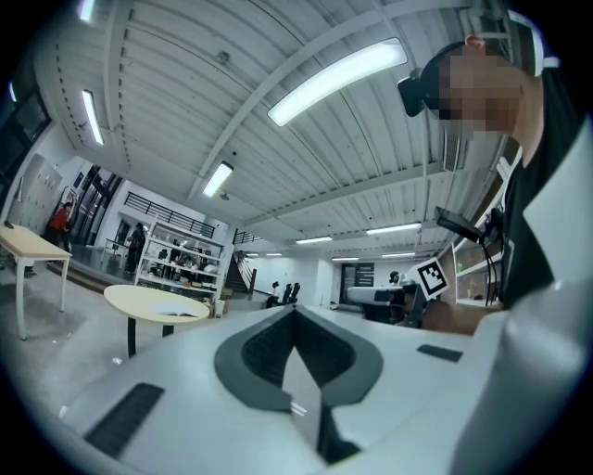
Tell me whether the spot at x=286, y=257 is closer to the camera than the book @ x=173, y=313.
No
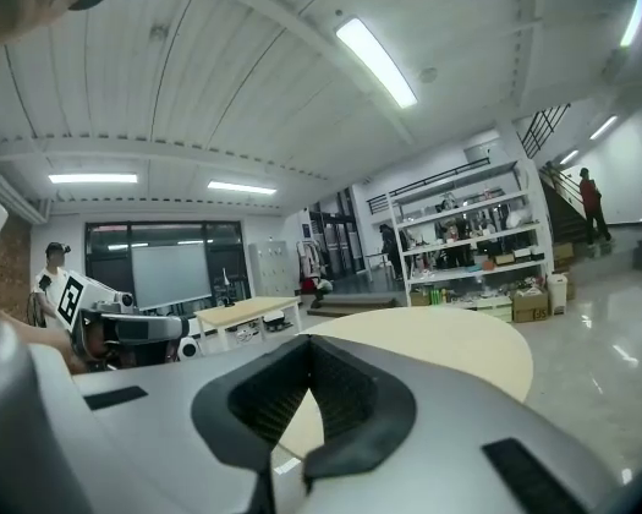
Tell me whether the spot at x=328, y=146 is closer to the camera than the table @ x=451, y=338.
No
